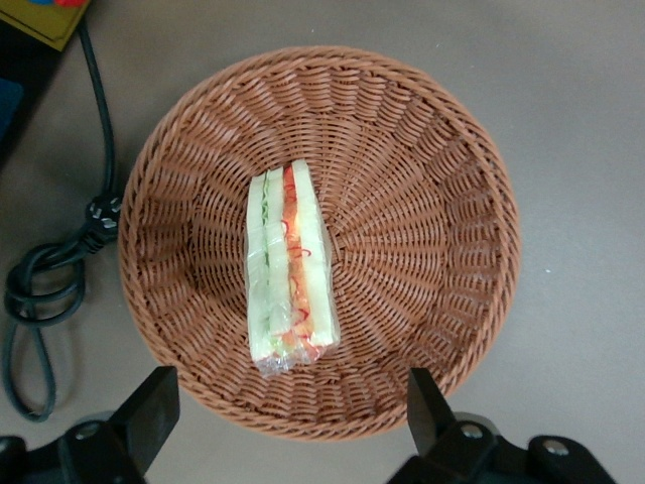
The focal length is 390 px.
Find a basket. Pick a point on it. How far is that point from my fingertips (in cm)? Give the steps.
Where the fingertips would meet: at (296, 372), depth: about 16.3 cm
Basket: at (423, 232), depth: about 31.8 cm
Ahead = object depth - fingertip depth = 31.8 - 16.3 = 15.5 cm
Right of the fingertips: about 9.2 cm
Down from the fingertips: about -6.4 cm
Straight-line distance = sqrt(ahead^2 + right^2 + down^2) = sqrt(15.5^2 + 9.2^2 + (-6.4)^2) = 19.1 cm
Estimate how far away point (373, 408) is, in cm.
30.8
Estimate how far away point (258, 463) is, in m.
0.368
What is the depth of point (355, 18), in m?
0.316
